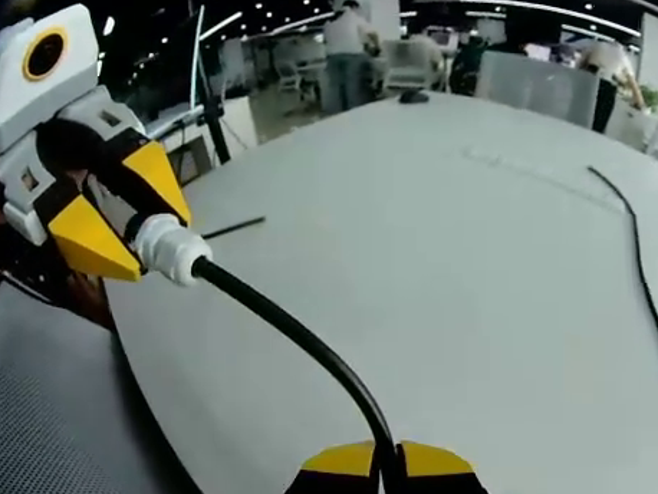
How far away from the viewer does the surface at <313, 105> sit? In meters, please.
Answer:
4.212 m
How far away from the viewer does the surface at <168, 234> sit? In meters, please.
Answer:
0.107 m
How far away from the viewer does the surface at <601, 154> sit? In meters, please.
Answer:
0.494 m
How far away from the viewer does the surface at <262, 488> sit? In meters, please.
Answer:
0.147 m
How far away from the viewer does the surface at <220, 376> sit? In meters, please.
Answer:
0.224 m
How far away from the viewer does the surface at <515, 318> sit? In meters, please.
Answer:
0.212 m
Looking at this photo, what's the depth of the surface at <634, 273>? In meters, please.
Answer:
0.212 m
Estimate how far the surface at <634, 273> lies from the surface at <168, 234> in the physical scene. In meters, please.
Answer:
0.416 m
